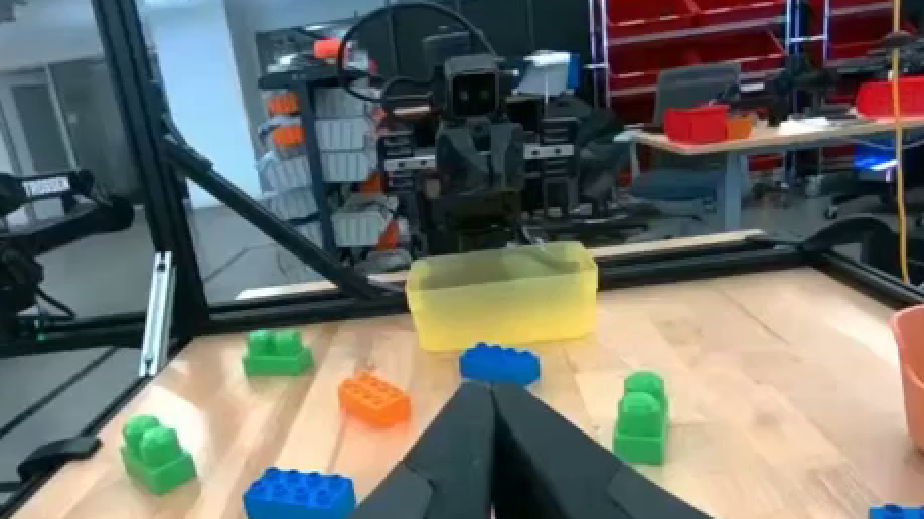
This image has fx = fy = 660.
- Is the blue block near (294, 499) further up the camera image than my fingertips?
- no
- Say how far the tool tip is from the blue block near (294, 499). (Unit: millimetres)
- ~317 mm
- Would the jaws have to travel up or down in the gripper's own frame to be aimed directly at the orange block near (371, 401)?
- down
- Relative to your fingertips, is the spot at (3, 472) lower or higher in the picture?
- lower
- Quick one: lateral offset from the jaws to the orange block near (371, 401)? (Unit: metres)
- 0.050 m left
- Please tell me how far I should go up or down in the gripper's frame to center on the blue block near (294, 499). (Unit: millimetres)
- 199 mm down
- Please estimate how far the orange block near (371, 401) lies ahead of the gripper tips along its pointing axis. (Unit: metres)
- ~0.349 m
